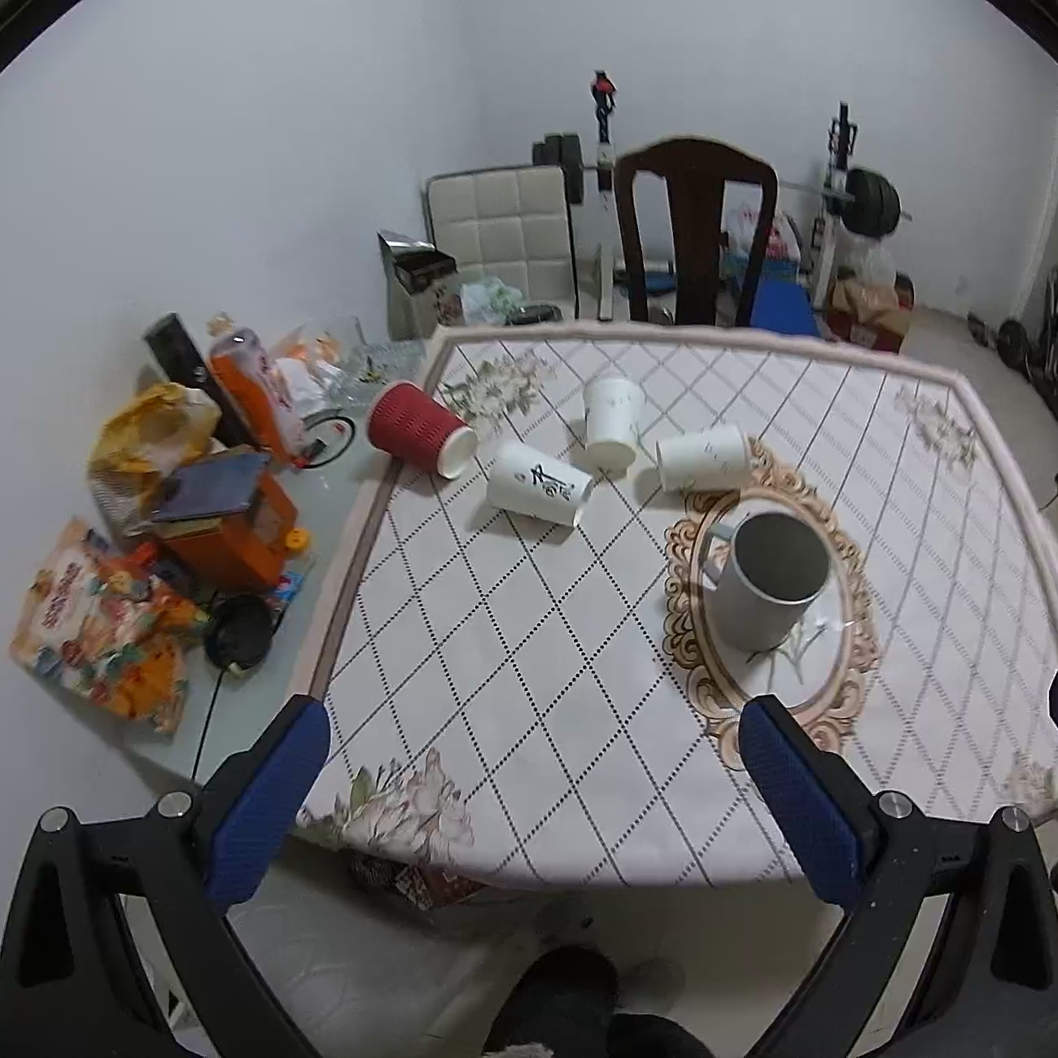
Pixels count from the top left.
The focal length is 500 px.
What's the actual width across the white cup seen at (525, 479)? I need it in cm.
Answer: 5.9 cm.
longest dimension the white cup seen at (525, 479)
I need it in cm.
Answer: 9.5 cm.
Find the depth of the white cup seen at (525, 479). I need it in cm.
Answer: 46.4 cm.
